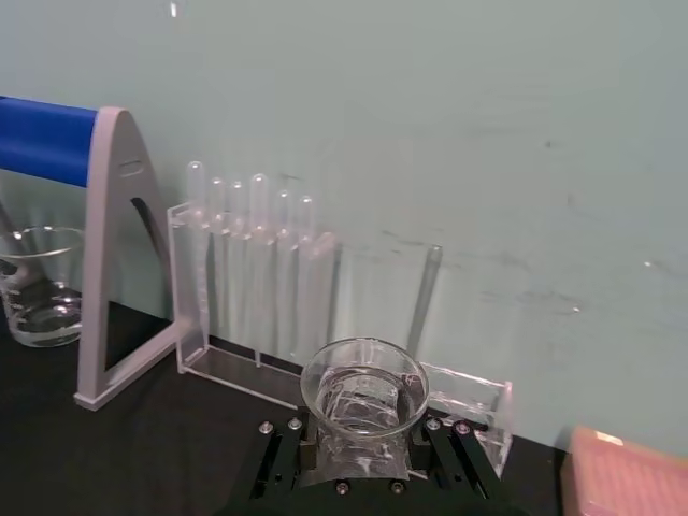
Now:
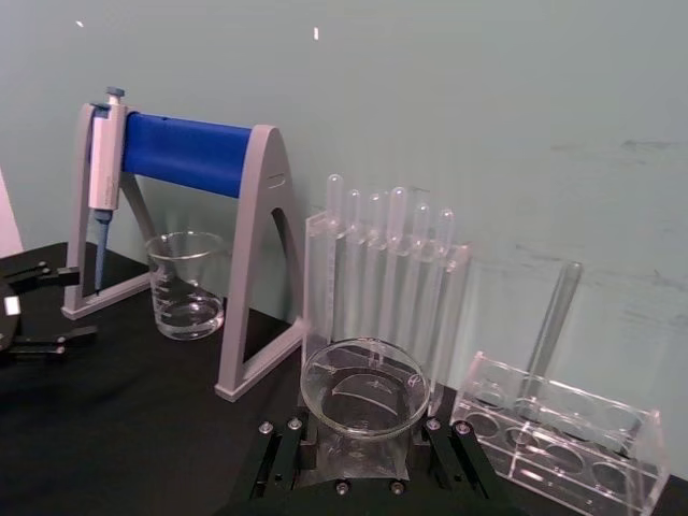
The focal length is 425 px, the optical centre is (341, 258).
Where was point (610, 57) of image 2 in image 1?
[450, 46]
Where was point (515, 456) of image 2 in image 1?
hidden
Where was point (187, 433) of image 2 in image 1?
[33, 451]
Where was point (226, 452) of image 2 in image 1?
[78, 466]
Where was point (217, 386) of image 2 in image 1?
[77, 394]
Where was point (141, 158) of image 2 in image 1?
out of view
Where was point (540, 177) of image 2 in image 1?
[398, 163]
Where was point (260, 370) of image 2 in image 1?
[129, 374]
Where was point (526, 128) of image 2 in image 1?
[382, 114]
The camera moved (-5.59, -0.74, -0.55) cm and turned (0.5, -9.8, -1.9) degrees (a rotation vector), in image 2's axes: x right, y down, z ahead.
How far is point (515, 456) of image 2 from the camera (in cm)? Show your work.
In image 1: hidden, so can't triangulate
Estimated depth ≈ 37.9 cm
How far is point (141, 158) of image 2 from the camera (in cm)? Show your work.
In image 1: out of view, so can't triangulate
Estimated depth ≈ 47.2 cm
